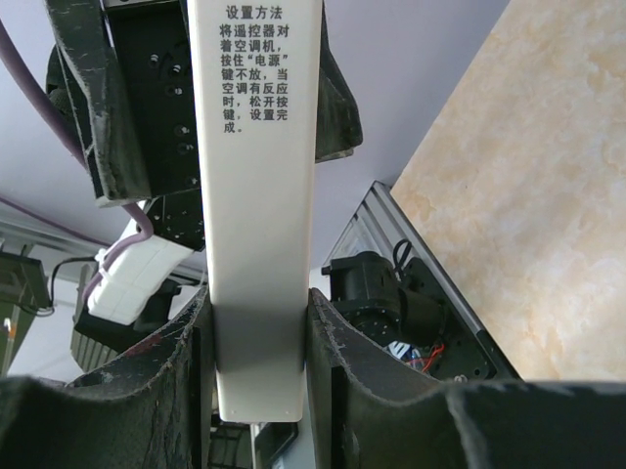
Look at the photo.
> What's the depth of the point at (x=121, y=106) in this frame? Give it in inches. Answer in JSON.
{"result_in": 5.2}
> What's the depth of the point at (x=284, y=266) in this frame? Give it in inches. Answer in JSON.
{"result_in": 4.6}
> What's the depth of the point at (x=267, y=432) in this frame? Give it in inches. Answer in JSON.
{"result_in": 32.0}
> What's the depth of the point at (x=71, y=52) in this frame? Give it in inches. Answer in JSON.
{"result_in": 5.6}
